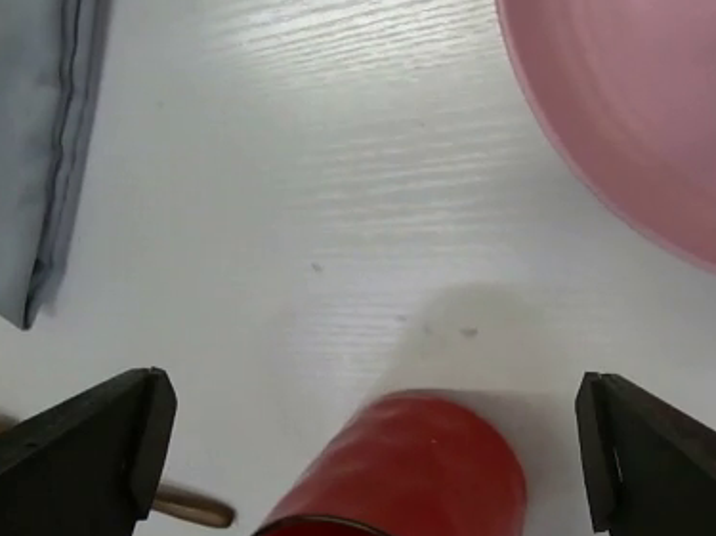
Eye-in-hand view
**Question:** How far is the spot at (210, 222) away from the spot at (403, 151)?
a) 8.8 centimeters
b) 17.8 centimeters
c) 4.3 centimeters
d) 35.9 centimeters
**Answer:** a

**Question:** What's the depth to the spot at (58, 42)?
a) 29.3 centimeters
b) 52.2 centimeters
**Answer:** a

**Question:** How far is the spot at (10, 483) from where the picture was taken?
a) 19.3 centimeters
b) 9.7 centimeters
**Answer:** b

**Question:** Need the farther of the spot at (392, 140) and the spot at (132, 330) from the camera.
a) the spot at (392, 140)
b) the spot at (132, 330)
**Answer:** b

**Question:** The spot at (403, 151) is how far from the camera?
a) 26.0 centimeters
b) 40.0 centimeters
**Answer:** a

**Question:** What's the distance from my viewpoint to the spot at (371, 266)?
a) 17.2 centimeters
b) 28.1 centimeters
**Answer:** b

